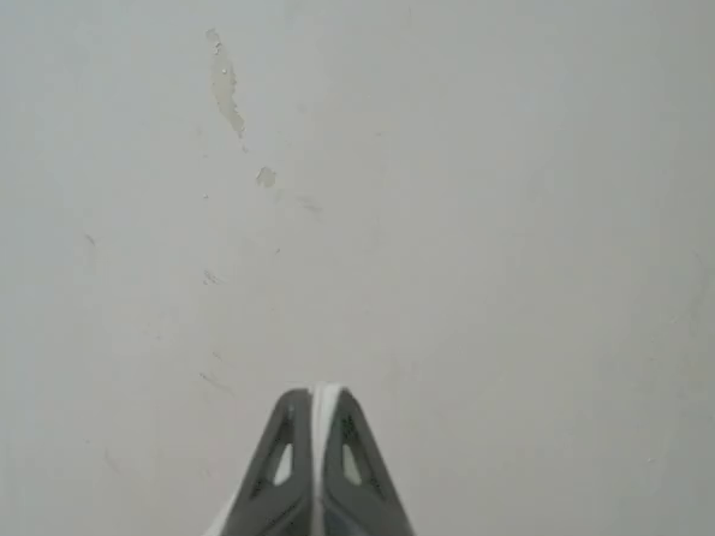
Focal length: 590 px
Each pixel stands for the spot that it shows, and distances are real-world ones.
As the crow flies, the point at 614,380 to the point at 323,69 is 0.314m.
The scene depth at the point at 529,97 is 0.436m.
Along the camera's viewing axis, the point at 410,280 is 0.466m out.
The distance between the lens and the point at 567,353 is 0.440m.
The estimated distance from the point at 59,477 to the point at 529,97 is 0.559m.
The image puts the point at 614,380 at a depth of 0.433m.
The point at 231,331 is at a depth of 0.510m.
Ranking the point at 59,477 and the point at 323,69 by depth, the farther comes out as the point at 59,477.
